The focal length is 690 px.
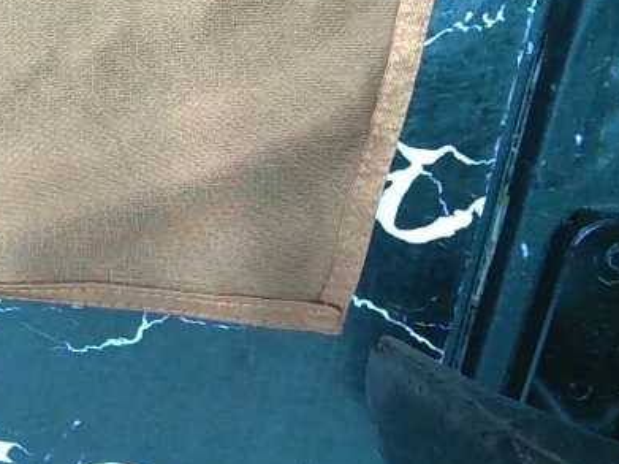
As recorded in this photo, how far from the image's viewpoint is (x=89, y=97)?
0.165 metres

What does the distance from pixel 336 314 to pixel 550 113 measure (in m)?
0.074

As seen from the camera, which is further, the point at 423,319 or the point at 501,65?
the point at 423,319

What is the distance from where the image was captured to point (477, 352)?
8.21 inches

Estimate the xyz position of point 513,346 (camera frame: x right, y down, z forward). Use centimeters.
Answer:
(5.7, 3.3, 21.0)

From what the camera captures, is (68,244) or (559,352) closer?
(68,244)

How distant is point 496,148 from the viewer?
0.186 metres

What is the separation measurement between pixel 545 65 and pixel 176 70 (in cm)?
9.0

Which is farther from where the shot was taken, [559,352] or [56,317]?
[559,352]

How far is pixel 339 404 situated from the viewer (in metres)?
0.205

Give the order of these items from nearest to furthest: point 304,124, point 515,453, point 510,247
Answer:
point 515,453 → point 304,124 → point 510,247

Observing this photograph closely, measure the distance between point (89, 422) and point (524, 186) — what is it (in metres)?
0.139

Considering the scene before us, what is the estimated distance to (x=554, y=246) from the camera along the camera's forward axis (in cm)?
20.0

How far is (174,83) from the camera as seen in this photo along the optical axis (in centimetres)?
16.8

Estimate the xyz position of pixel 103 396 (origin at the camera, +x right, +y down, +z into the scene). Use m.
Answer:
(-0.061, 0.049, 0.194)

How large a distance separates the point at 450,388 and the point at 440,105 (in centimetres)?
8.7

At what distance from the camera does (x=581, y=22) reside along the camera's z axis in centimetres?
18.1

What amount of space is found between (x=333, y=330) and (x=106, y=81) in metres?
0.089

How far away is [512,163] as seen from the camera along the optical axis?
18.9 centimetres

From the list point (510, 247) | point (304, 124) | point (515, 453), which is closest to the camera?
point (515, 453)

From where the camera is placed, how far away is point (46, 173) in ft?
0.558

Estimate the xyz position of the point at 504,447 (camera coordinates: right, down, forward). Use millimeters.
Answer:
(24, 27, 91)
